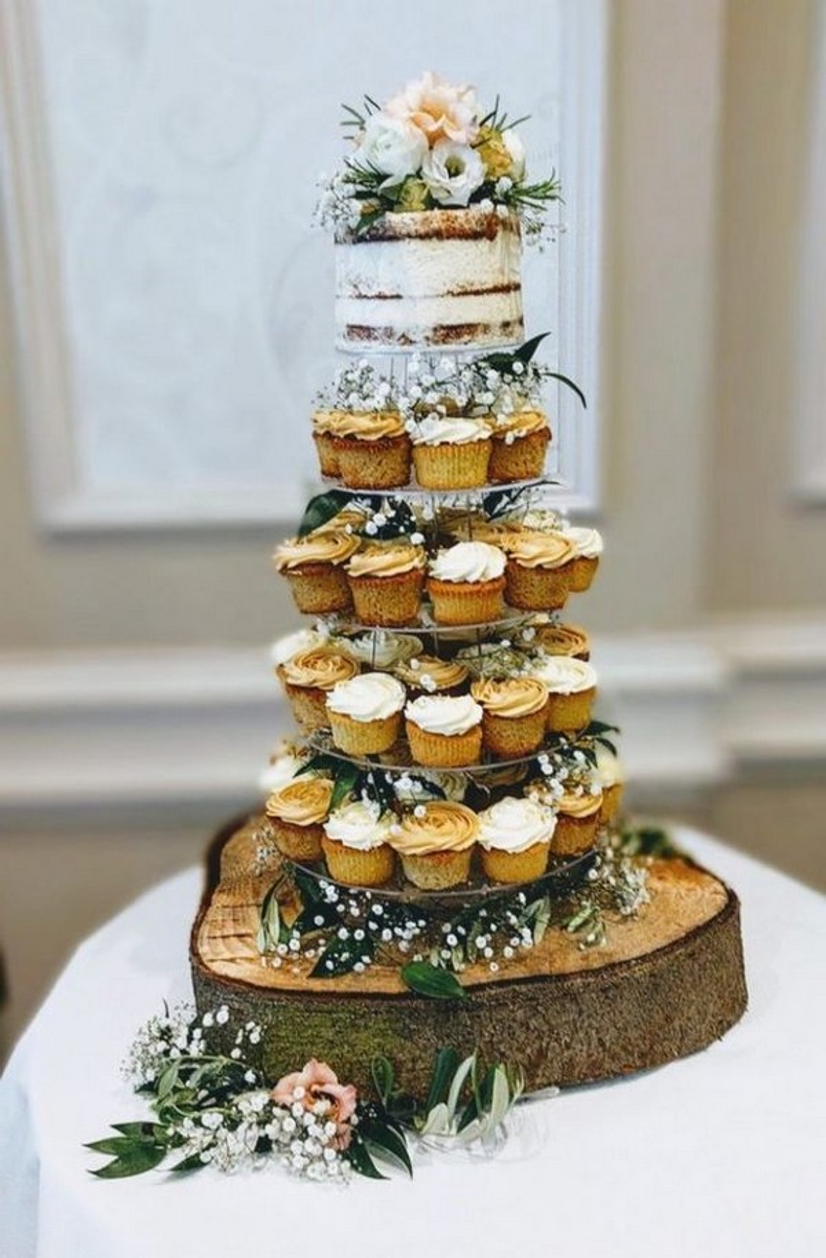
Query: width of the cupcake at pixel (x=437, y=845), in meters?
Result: Roughly 0.070 m.
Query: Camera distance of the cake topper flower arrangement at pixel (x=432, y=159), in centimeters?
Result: Approximately 129.1 cm.
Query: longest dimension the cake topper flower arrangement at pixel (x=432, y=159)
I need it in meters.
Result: Probably 0.170 m.
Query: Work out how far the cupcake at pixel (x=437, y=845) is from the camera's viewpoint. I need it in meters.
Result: 1.332 m from the camera.
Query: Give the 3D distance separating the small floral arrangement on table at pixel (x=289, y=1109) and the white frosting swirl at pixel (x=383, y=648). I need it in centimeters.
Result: 35.9 cm
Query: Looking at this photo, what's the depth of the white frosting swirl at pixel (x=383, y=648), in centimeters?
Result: I'd say 139.8 cm.
